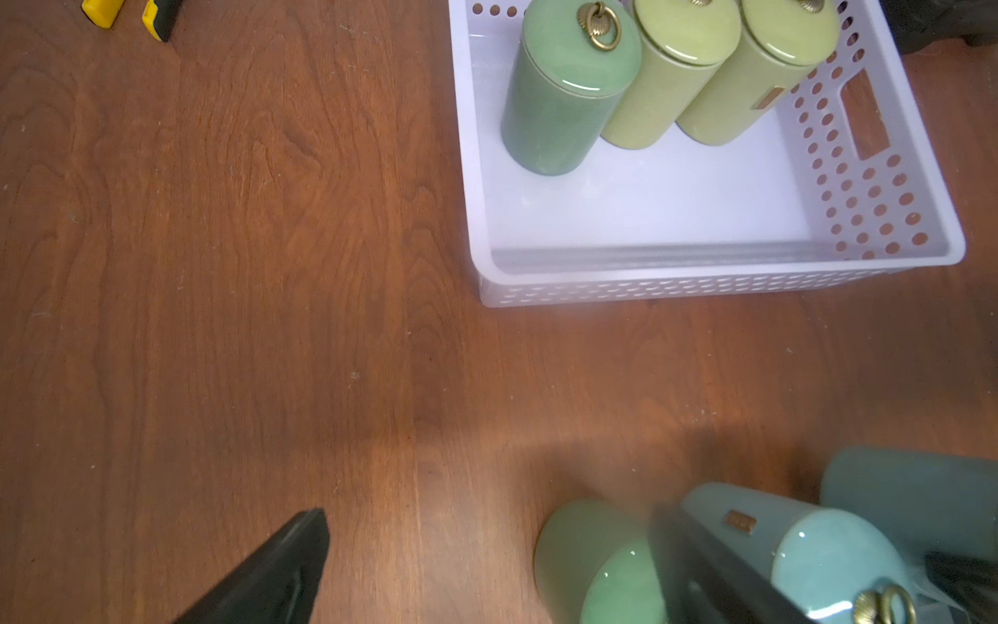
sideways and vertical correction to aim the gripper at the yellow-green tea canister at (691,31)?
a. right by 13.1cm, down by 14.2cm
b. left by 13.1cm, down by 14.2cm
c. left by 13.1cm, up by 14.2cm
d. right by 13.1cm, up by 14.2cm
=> d
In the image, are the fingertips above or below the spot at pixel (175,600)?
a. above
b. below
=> a
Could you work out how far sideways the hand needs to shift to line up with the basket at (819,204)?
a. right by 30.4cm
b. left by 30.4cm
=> a
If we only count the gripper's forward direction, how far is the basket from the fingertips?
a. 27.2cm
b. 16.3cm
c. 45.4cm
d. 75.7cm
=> a
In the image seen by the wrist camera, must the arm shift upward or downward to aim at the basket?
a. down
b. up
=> b
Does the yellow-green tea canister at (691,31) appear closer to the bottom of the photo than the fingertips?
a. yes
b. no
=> b
